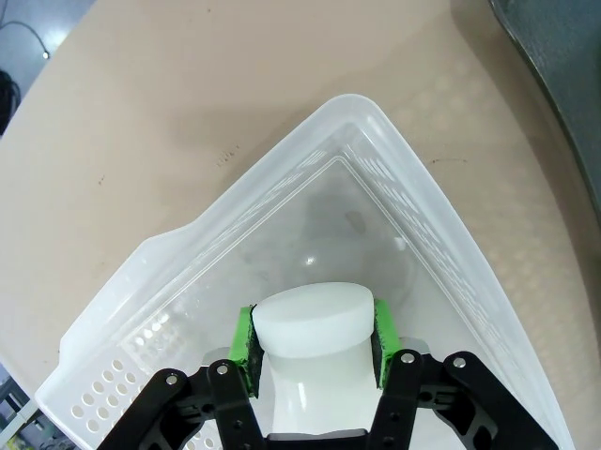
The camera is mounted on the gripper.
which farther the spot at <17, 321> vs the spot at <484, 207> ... the spot at <17, 321>
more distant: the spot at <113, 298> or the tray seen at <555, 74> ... the tray seen at <555, 74>
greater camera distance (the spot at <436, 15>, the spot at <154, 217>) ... the spot at <154, 217>
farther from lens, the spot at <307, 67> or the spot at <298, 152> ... the spot at <307, 67>
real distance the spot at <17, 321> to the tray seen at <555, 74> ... 41.0 centimeters
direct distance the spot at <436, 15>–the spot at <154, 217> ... 17.4 centimeters
